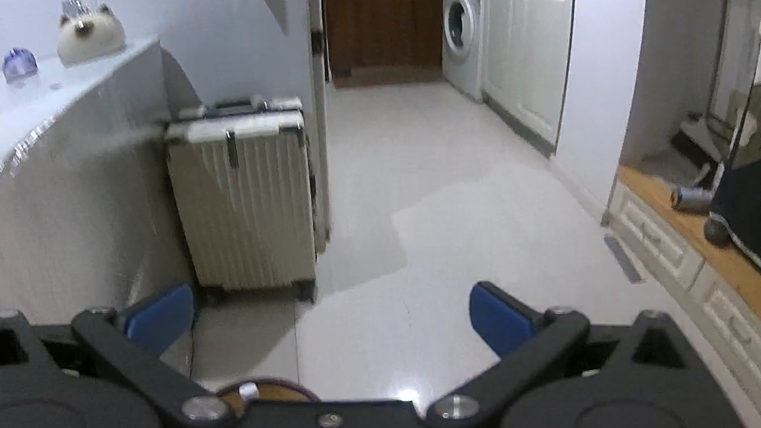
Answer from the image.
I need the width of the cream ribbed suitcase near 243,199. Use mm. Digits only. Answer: 349
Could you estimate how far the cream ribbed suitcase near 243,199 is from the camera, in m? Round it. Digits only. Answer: 1.06
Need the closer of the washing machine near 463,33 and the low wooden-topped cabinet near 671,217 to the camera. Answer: low wooden-topped cabinet
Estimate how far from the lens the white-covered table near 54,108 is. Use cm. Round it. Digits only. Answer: 55
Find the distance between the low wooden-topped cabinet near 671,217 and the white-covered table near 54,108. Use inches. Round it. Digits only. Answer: 63
